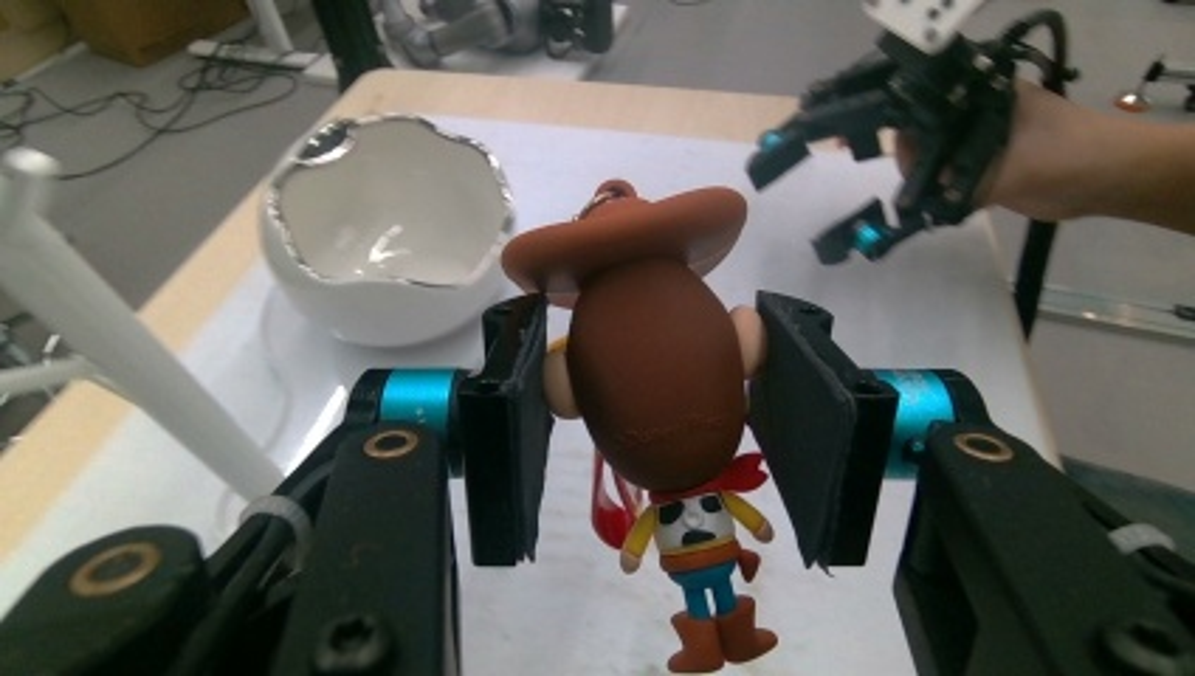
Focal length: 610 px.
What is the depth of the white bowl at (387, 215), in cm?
34.4
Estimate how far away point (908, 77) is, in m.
0.321
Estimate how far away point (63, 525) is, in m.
0.309
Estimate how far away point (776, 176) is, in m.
0.374
